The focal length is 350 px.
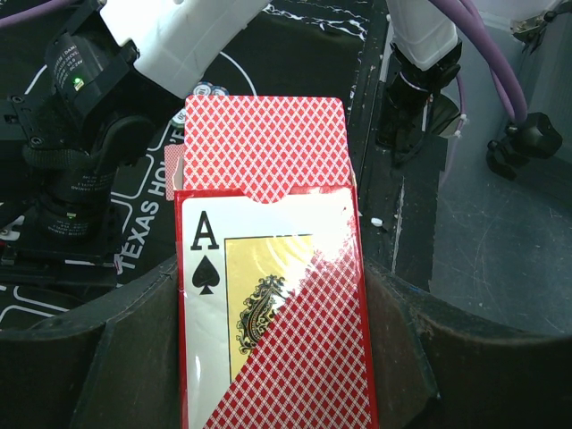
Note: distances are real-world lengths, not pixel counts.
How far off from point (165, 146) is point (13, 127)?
284 millimetres

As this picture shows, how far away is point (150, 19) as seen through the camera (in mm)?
205

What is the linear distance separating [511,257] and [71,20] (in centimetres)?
57.9

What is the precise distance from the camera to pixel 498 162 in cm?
53.1

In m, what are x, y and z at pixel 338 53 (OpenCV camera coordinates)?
(0.104, -0.291, 0.616)

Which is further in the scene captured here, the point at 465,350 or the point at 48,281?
the point at 48,281

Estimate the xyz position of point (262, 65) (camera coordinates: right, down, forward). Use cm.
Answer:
(-2.9, -25.4, 58.5)

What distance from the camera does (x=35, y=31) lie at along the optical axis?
561 millimetres

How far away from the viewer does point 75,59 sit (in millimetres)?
222

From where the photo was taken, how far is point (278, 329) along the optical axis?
0.368ft

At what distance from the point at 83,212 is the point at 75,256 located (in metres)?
0.050

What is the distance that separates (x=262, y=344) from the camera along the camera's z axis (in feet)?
0.363

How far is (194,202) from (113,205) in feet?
0.984

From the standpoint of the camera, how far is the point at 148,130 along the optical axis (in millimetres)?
243

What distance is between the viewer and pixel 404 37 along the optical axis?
1.315 ft

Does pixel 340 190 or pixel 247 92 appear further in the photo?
pixel 247 92

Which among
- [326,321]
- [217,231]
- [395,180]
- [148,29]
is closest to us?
[326,321]
